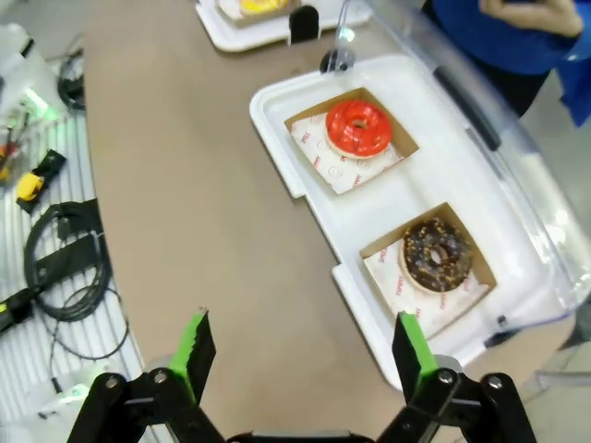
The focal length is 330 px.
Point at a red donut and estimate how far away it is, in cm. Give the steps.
Position in the image: (357, 128)
Edges: (326, 129), (391, 129)
Apparent size = 391 − 326 = 65 px
True size ≈ 8.9 cm
Distance = focal length × true size / apparent size = 330 × 8.9 / 65 = 45.2 cm
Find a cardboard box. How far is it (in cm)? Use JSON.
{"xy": [233, 14], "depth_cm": 54.9}
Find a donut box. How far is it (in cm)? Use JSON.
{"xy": [436, 311], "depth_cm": 38.1}
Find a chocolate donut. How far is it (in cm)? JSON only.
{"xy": [434, 237], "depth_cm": 38.3}
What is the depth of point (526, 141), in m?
0.278
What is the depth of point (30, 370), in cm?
45.4
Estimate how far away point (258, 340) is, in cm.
37.1
